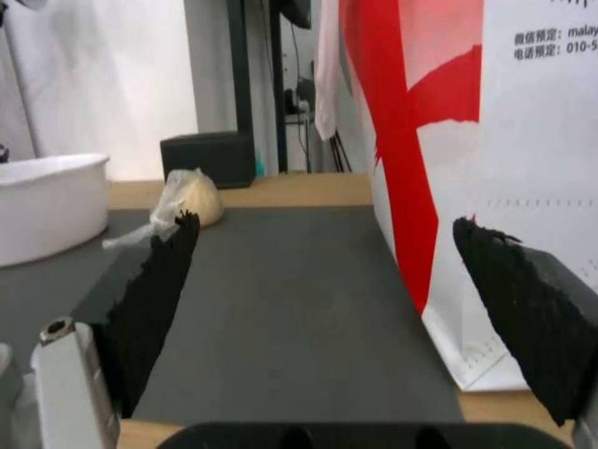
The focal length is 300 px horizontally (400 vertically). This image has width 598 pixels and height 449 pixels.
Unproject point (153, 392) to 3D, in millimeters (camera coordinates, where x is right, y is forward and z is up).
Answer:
(-113, 230, -96)

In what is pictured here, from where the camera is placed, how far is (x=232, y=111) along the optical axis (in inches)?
40.29

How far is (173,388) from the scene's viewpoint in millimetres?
233

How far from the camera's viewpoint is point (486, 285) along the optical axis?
0.339 ft

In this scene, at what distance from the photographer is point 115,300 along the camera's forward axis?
0.076m

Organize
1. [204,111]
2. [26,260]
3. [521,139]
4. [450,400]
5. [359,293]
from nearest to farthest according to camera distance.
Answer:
[521,139]
[450,400]
[359,293]
[26,260]
[204,111]

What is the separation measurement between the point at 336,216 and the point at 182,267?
1.409 ft

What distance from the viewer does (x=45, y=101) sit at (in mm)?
891

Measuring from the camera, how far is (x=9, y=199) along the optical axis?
15.35 inches

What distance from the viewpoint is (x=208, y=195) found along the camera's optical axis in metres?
0.505

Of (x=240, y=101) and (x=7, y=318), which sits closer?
(x=7, y=318)

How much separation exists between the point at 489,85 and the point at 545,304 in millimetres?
131

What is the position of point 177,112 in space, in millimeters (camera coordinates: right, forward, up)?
(-342, 840, 235)

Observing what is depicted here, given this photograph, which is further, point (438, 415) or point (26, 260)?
point (26, 260)

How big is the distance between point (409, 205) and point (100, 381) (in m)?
0.205

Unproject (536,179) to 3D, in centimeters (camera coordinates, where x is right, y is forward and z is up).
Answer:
(13.8, 17.6, 2.0)

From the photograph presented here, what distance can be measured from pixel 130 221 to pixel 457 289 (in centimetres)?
55.6

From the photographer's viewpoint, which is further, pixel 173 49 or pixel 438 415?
pixel 173 49

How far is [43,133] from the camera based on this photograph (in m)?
0.916

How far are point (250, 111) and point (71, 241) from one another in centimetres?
60.6

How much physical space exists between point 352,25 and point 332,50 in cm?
2.2

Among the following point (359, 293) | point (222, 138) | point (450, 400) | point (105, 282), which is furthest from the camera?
point (222, 138)

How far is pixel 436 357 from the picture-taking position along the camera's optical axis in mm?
240
